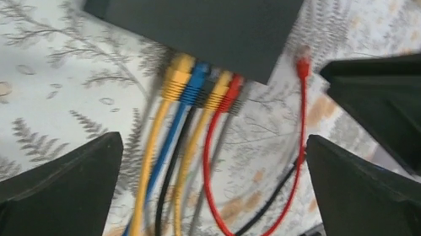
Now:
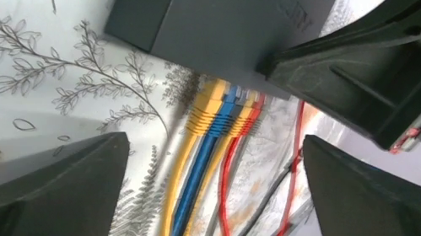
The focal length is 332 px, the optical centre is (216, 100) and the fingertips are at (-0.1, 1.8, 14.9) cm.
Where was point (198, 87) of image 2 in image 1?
[171, 63]
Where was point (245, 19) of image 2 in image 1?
[195, 4]
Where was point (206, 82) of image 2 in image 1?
[175, 58]
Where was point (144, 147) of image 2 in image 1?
[126, 107]
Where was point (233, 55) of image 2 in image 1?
[192, 32]
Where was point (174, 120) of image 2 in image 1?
[152, 90]
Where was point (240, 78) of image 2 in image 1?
[205, 55]
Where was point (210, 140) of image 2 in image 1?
[184, 108]
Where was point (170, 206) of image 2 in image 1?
[148, 165]
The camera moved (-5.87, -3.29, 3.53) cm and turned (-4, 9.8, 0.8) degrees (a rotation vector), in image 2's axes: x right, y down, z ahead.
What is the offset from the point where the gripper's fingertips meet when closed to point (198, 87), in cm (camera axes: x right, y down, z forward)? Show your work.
Match in image 1: (171, 63)
Lens distortion: small
Corrected for the turn = (171, 63) rotated by (4, -9.8, -0.8) degrees = (110, 38)
Parallax in x = 110 - 198 = -88 px
Pixels from centre = 110 - 216 = -106 px
Depth = (focal length · move right - pixels from centre · move ahead) / parallax = (332 · (-5.87) - (-106) · 3.53) / (-88) = (-1948.84 - (-374.18)) / (-88) = -1574.66 / (-88) = 17.9 cm
Right of the camera = (x - centre x) · depth / focal length = (198 - 216) · 17.9 / 332 = -1.0 cm
Down from the camera = (y - centre y) · depth / focal length = (87 - 100) · 17.9 / 332 = -0.7 cm
Offset = (right, down, depth) - fingertips = (-1.0, -0.7, 17.9) - (-0.1, 1.8, 14.9) = (-0.9, -2.5, 3.0) cm
Is that point where the fingertips would close? no
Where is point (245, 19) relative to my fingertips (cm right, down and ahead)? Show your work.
Match in image 1: (195, 4)
Lens distortion: small
Corrected for the turn = (195, 4) rotated by (4, -9.8, -0.8) degrees = (134, -24)
Parallax in x = 134 - 245 = -111 px
Pixels from centre = 134 - 216 = -82 px
Depth = (focal length · move right - pixels from centre · move ahead) / parallax = (332 · (-5.87) - (-82) · 3.53) / (-111) = (-1948.84 - (-289.46)) / (-111) = -1659.38 / (-111) = 14.9 cm
Right of the camera = (x - centre x) · depth / focal length = (245 - 216) · 14.9 / 332 = 1.3 cm
Down from the camera = (y - centre y) · depth / focal length = (19 - 100) · 14.9 / 332 = -3.6 cm
Offset = (right, down, depth) - fingertips = (1.3, -3.6, 14.9) - (-0.1, 1.8, 14.9) = (1.4, -5.4, 0.0) cm
Is that point where the fingertips would close? no
